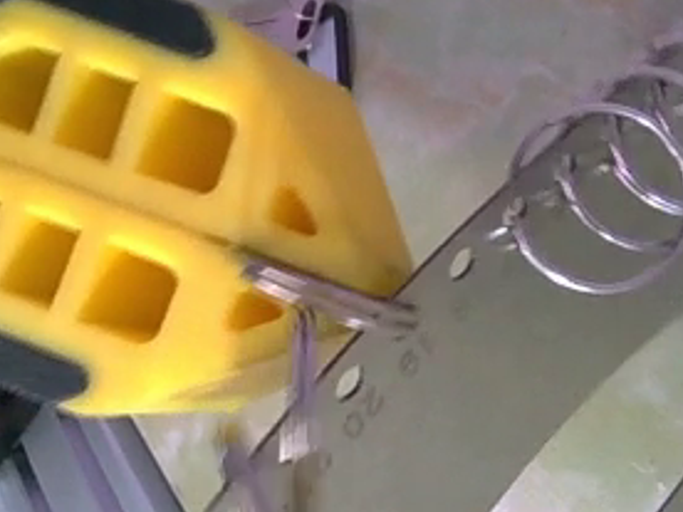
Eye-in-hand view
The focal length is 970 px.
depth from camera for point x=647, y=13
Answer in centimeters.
~25.5 centimeters
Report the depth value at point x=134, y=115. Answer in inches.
~4.3 inches
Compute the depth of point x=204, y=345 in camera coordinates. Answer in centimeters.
~11.0 centimeters
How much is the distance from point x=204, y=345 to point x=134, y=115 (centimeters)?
~2.8 centimeters
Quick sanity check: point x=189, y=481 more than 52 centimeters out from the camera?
No
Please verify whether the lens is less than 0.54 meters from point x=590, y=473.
Yes
